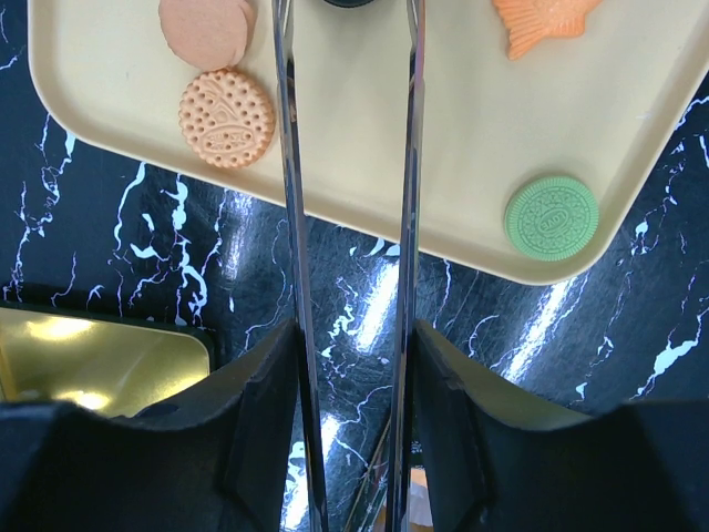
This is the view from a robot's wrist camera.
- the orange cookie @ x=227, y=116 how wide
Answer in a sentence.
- Side to side, the width of the orange cookie @ x=227, y=116 is about 48 mm.
